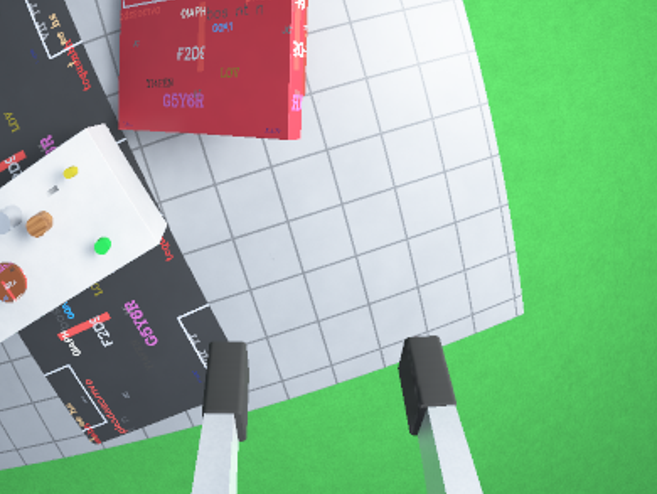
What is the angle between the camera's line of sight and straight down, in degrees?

Approx. 20 degrees.

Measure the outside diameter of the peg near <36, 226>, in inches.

Approx. 0.7 inches.

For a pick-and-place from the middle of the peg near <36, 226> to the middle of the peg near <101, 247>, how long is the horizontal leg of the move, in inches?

Approx. 2.3 inches.

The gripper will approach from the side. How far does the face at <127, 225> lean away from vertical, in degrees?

Approx. 90 degrees.

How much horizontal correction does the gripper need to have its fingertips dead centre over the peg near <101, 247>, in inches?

Approx. 5.6 inches.

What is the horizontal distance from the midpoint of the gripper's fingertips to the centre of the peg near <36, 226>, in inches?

Approx. 7.4 inches.

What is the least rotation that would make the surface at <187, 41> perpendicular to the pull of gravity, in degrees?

Approx. 40 degrees.

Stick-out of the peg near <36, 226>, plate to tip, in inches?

Approx. 0.8 inches.

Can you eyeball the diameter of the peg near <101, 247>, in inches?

Approx. 0.5 inches.

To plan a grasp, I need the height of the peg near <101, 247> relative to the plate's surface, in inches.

Approx. 0.5 inches.

